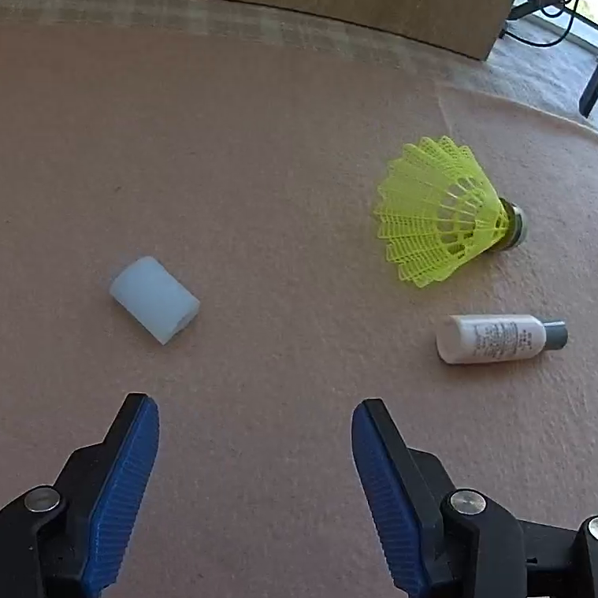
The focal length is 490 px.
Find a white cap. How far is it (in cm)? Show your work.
Pixel: (155, 299)
Edges: (124, 268), (184, 327)
Span in the image = √((184 - 124)² + (327 - 268)²) = 84 px
Actual span ≈ 3.1 cm
Depth = focal length × actual span / span in the image = 490 × 3.1 / 84 = 18.1 cm
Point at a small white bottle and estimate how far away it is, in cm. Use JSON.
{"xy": [498, 338], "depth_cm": 18.7}
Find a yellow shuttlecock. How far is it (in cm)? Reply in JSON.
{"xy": [444, 222], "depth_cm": 18.7}
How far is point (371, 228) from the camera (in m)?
0.222
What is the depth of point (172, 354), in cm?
17.5
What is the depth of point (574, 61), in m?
0.409
